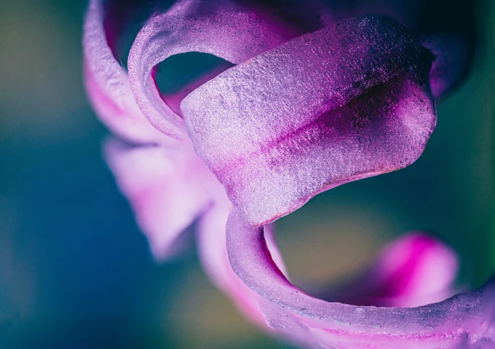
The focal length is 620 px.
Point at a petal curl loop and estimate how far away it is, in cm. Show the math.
Pixel: (313, 116)
Endpoints: (204, 158), (428, 69)
Span in pixels = sqrt((428 - 204)^2 + (158 - 69)^2) = 241 px
Real span ≈ 1.0 cm
Distance = focal length * real span / span in pixels = 620 * 1.0 / 241 = 2.6 cm
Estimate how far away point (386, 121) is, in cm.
2.6
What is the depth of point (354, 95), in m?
0.026
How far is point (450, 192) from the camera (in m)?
0.034
